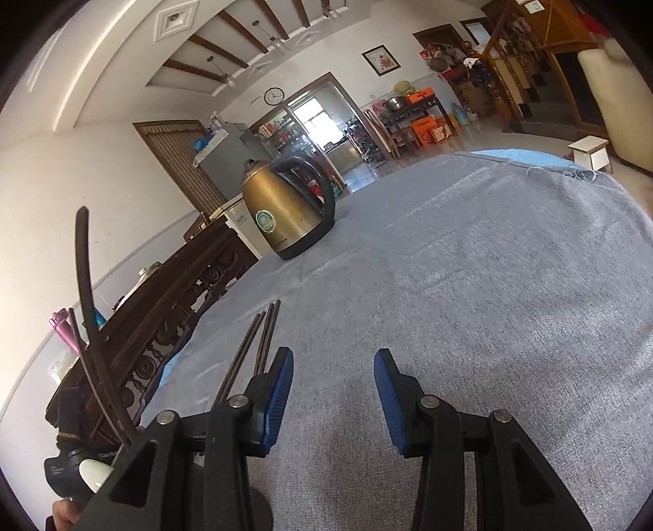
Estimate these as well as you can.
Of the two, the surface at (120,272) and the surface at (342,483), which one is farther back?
the surface at (120,272)

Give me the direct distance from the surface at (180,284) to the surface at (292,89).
14.5 ft

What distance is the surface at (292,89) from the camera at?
11.0 ft

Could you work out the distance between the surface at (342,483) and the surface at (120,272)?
6.3 ft

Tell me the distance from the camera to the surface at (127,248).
4.7 ft

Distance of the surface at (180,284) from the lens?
2.2 ft

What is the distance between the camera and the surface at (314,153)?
13.5 ft

